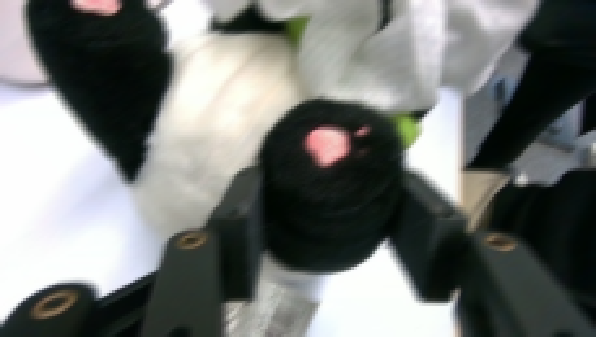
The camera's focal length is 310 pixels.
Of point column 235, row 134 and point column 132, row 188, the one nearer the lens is point column 235, row 134.
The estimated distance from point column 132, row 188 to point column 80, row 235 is 8cm.
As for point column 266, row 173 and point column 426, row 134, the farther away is point column 426, row 134.
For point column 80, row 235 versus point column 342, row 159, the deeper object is point column 80, row 235.
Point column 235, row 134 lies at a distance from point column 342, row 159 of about 4cm.
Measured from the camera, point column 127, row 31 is 9cm away.
